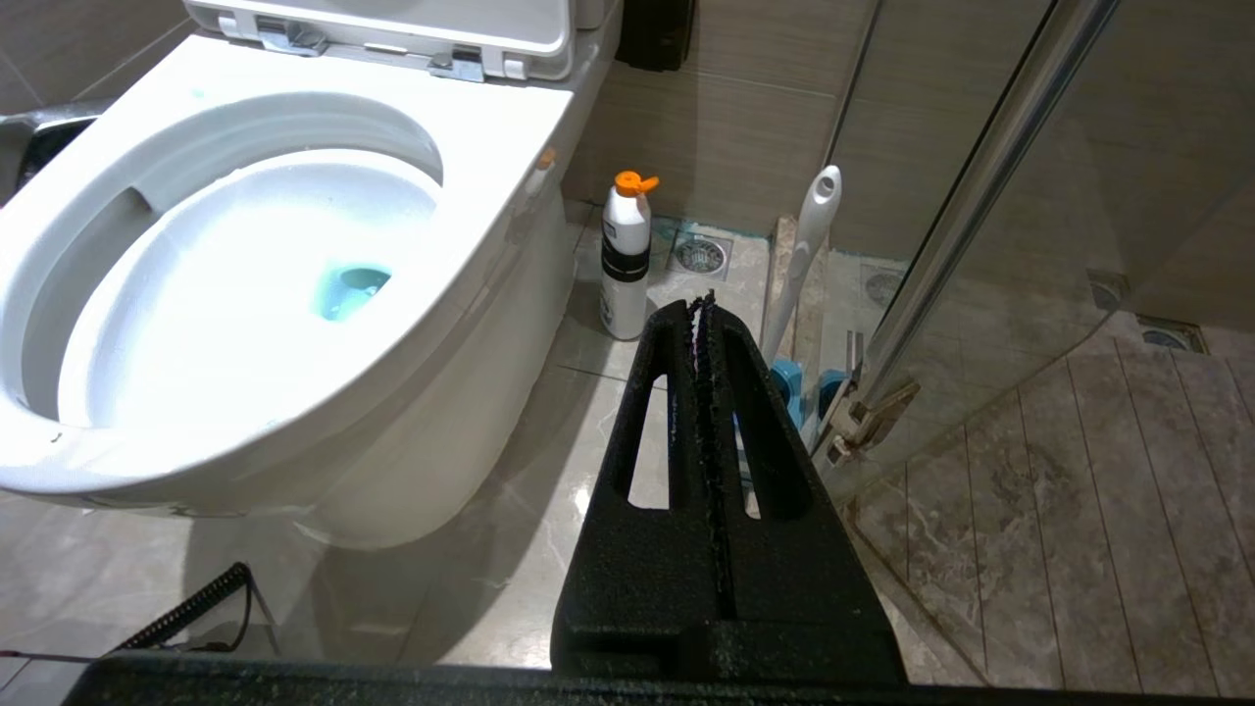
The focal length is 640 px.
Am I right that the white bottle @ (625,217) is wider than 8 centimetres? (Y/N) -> N.
